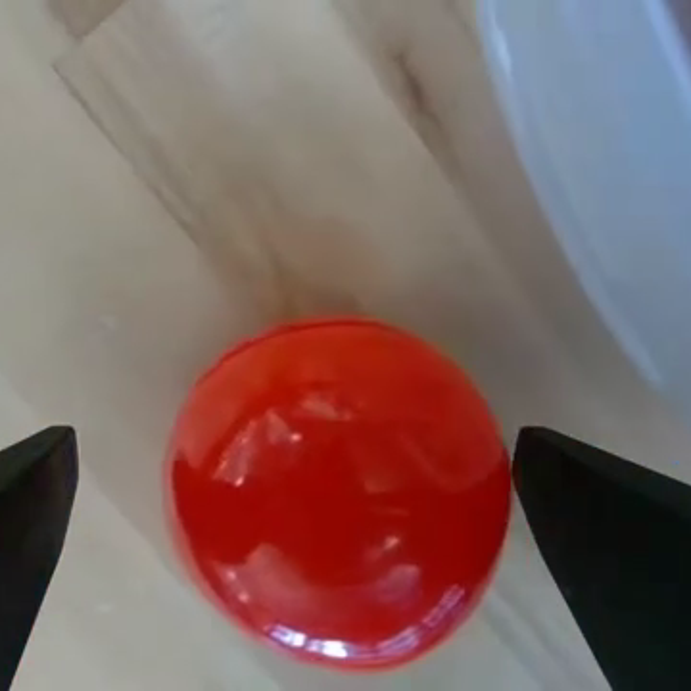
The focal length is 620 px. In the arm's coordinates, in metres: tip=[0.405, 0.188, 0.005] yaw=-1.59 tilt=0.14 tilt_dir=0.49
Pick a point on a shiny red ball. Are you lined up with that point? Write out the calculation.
Shiny red ball: at (338, 490)
Going straight down, the gripper lands at: (312, 459)
Gap right in the picture ~ 0.004 m
Gap up in the picture ~ 0.004 m
Picture right, in the arm's axes = (cos(yaw), sin(yaw)) = (cos(-1.59), sin(-1.59)) = (-0.019, -1.000)
Picture up, in the arm's axes = (-sin(yaw), cos(yaw)) = (1.000, -0.019)
Move = gap right * picture right + gap up * picture up = 0.004 * (-0.019, -1.000) + 0.004 * (1.000, -0.019) = (0.004, -0.004) m
Goal = tip + move = (0.405, 0.188) + (0.004, -0.004) = (0.409, 0.184) m
Length of the move = sqrt(0.004**2 + (-0.004)**2) = 0.006 m
Lined up (within 0.02 m)? 0.006 < 0.02, so yes
